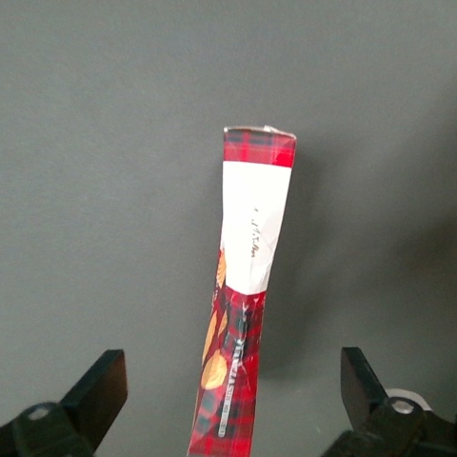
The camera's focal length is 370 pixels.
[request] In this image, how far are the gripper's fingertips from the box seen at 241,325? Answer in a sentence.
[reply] Measured from the fingertips, the box seen at 241,325 is 1.8 inches away.
